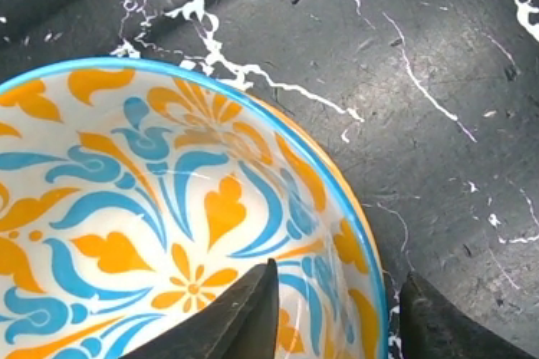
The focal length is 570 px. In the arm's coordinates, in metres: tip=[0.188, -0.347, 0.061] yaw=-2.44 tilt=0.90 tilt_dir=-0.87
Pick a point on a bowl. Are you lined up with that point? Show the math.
Bowl: at (97, 198)
Going straight down, the gripper lands at: (336, 285)
Error right in the picture ≈ -0.074 m
Error up in the picture ≈ 0.024 m
Picture right, in the arm's axes = (cos(yaw), sin(yaw)) = (cos(-2.44), sin(-2.44)) = (-0.764, -0.645)
Picture up, in the arm's axes = (-sin(yaw), cos(yaw)) = (0.645, -0.764)
Move = error right × picture right + error up × picture up = -0.074 × (-0.764, -0.645) + 0.024 × (0.645, -0.764) = (0.072, 0.029) m
New position = tip + move = (0.188, -0.347) + (0.072, 0.029) = (0.260, -0.318) m
Length of the move = √(0.072² + 0.029²) = 0.078 m
Lined up (within 0.02 m)? 0.078 ≥ 0.02, so no
